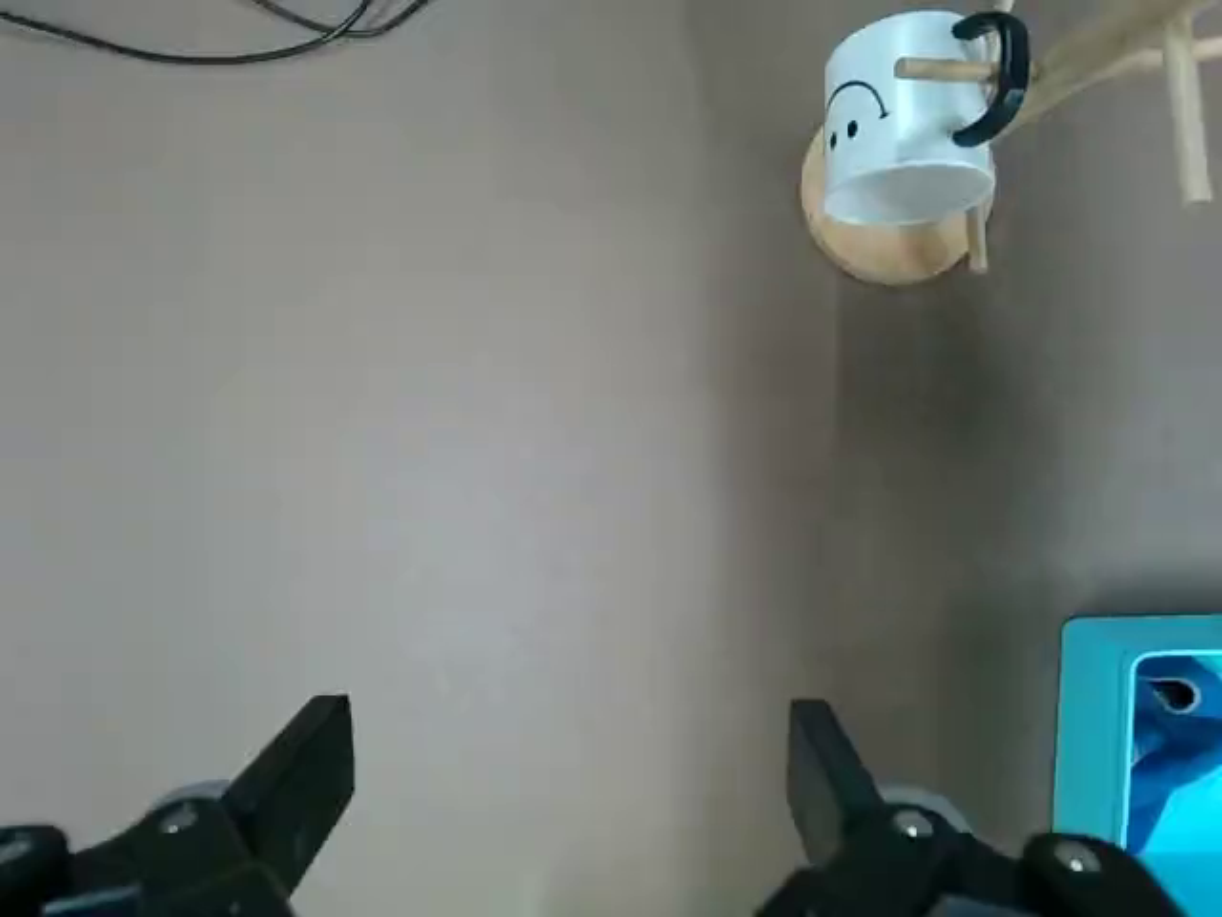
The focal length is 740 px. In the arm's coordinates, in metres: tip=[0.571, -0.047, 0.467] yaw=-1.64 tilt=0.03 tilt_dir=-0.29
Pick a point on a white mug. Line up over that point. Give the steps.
White mug: at (905, 142)
Where the gripper would land: (610, 474)
Offset right in the image: about 0.158 m
Offset up in the image: about 0.195 m
Image right, in the arm's axes = (cos(yaw), sin(yaw)) = (cos(-1.64), sin(-1.64)) = (-0.069, -0.998)
Image up, in the arm's axes = (-sin(yaw), cos(yaw)) = (0.998, -0.069)
Move = offset right * image right + offset up * image up = 0.158 * (-0.069, -0.998) + 0.195 * (0.998, -0.069) = (0.184, -0.171) m
Goal = tip + move = (0.571, -0.047) + (0.184, -0.171) = (0.755, -0.218) m
Length of the move = sqrt(0.184^2 + (-0.171)^2) = 0.251 m
Already lined up (within 0.02 m)? 0.251 >= 0.02, so no
